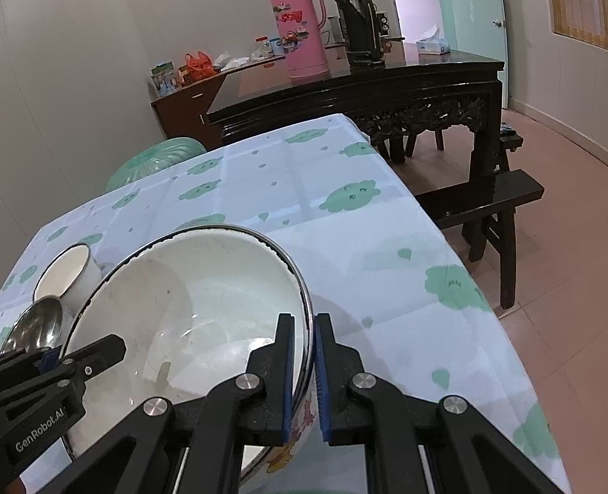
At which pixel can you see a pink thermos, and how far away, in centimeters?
(298, 23), 66.9 centimeters

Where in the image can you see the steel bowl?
(37, 329)

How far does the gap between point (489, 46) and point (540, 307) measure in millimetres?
2679

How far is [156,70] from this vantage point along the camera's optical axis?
2064 mm

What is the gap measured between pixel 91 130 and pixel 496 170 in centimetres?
207.4

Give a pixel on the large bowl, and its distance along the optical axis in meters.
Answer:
(199,300), 0.197 meters

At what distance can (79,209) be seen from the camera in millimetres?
532

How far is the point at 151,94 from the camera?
83.88 inches

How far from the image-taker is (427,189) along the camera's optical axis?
1.606m

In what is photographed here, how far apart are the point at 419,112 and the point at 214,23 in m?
2.367

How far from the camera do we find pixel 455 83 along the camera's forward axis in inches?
28.57

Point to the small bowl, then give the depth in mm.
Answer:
(68, 273), 309 mm

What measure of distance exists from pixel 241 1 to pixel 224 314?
9.588ft

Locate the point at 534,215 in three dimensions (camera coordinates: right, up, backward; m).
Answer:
(1.251, 0.170, -1.252)

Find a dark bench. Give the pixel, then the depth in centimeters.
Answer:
[490, 198], 74.4 centimeters

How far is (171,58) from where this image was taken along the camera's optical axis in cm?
215.3

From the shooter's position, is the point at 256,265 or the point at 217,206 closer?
the point at 256,265

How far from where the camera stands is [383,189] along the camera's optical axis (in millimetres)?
300

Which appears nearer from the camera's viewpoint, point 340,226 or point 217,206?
point 340,226

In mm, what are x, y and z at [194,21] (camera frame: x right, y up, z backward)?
(-977, 2046, -1989)

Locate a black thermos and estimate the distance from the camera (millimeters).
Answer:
[356,19], 656 millimeters

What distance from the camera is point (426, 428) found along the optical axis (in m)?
0.064

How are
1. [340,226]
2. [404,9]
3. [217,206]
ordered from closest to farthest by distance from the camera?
[340,226] < [217,206] < [404,9]
